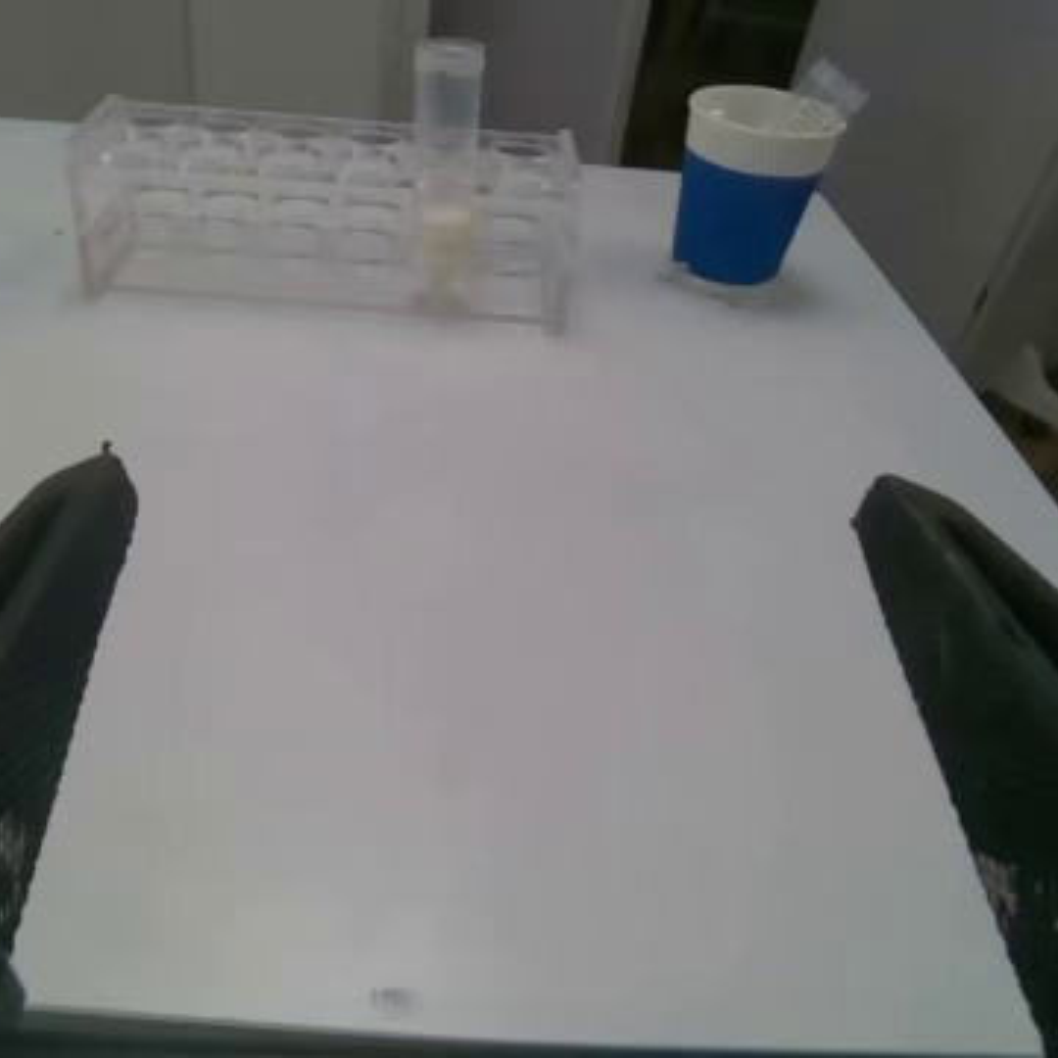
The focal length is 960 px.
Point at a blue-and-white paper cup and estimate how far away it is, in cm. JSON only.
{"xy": [759, 136], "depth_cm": 45.4}
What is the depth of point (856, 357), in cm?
47.3
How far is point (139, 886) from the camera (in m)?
0.241
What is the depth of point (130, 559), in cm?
33.2
